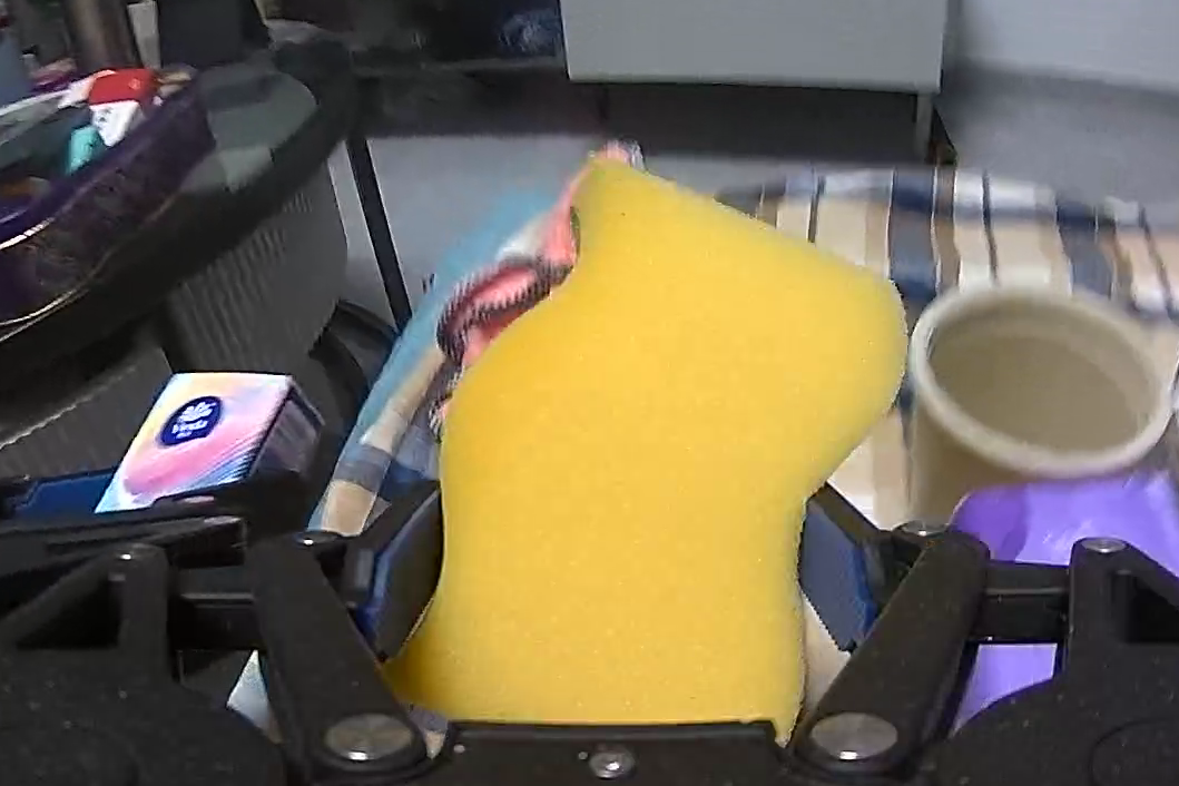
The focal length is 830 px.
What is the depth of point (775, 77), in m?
1.23
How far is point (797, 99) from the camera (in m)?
1.59
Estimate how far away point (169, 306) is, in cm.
52.0
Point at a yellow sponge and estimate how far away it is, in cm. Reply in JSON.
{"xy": [634, 459], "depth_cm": 11.5}
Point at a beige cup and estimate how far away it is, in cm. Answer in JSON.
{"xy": [1029, 383], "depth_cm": 26.3}
